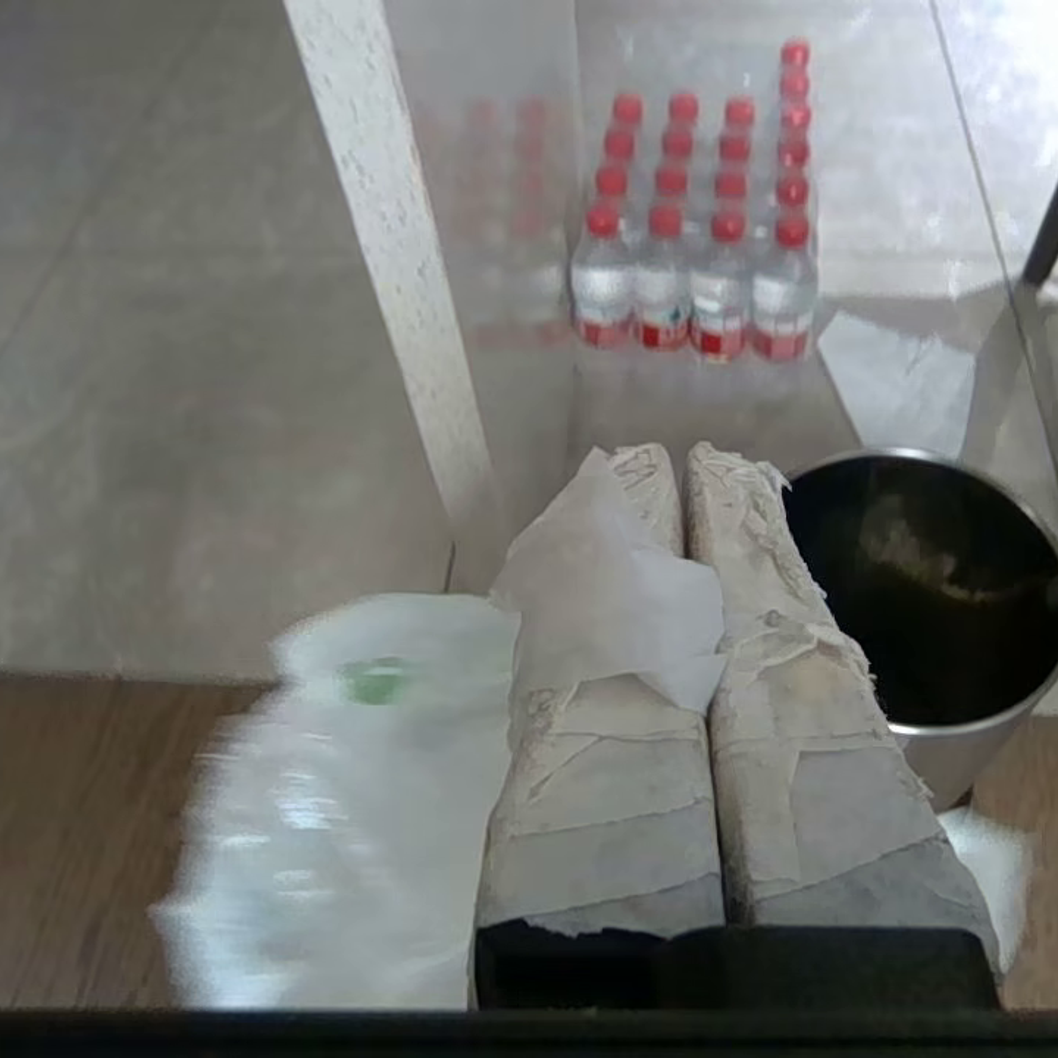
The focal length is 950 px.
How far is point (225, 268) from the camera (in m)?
1.23
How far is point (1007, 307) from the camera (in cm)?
112.5
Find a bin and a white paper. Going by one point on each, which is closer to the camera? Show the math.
Bin: pixel (926, 548), depth: about 66.1 cm
White paper: pixel (901, 372), depth: about 107.2 cm
Comparison: 66.1 < 107.2
Answer: bin
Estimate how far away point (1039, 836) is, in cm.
78.4
